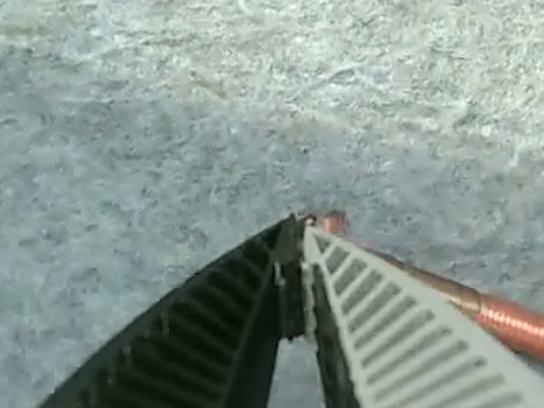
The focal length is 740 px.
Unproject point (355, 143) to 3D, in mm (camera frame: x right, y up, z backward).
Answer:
(18, 13, -163)

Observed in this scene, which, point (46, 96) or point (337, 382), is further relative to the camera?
point (46, 96)

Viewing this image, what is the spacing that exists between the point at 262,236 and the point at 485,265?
66mm

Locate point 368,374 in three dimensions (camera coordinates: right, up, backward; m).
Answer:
(0.012, -0.021, -0.096)

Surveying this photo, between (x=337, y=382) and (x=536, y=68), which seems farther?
(x=536, y=68)

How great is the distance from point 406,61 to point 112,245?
76 mm

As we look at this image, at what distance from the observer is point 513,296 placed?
0.171 m

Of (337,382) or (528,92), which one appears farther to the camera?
(528,92)

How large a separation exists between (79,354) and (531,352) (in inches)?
4.00

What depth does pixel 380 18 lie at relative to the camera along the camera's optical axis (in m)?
0.156

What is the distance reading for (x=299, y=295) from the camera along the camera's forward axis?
0.410 ft

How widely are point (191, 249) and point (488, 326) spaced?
2.71 inches

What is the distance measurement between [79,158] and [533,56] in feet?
0.334

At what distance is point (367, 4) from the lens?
156 mm

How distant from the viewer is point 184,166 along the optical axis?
0.539 ft

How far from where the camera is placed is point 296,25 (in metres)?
0.157

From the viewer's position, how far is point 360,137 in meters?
0.163

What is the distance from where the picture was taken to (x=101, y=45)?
0.159 m

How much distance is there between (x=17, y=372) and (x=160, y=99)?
0.069m

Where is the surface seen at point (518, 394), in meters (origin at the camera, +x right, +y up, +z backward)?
(0.029, -0.022, -0.088)

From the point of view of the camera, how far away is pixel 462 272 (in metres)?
0.170
